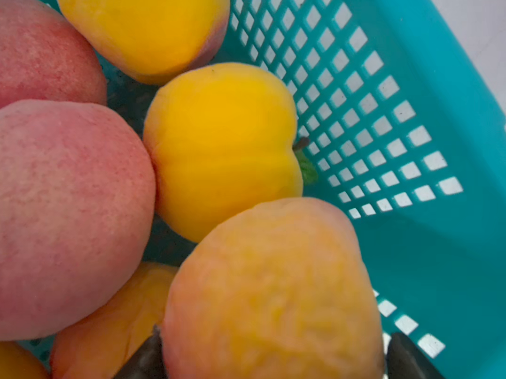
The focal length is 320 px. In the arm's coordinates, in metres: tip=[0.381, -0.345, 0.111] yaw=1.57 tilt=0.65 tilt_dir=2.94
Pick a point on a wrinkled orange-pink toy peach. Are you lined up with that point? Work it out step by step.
Wrinkled orange-pink toy peach: at (271, 310)
Where the gripper would land if lowered straight down: (268, 346)
Error right in the image: about -0.003 m
Error up in the image: about 0.016 m
Image right, in the arm's axes = (cos(yaw), sin(yaw)) = (cos(1.57), sin(1.57)) = (0.001, 1.000)
Image up, in the arm's axes = (-sin(yaw), cos(yaw)) = (-1.000, 0.001)
Move = error right * image right + error up * image up = -0.003 * (0.001, 1.000) + 0.016 * (-1.000, 0.001) = (-0.016, -0.003) m
Goal = tip + move = (0.381, -0.345) + (-0.016, -0.003) = (0.365, -0.348) m
Distance to move = sqrt((-0.016)^2 + (-0.003)^2) = 0.016 m
Lined up (within 0.02 m)? 0.016 < 0.02, so yes
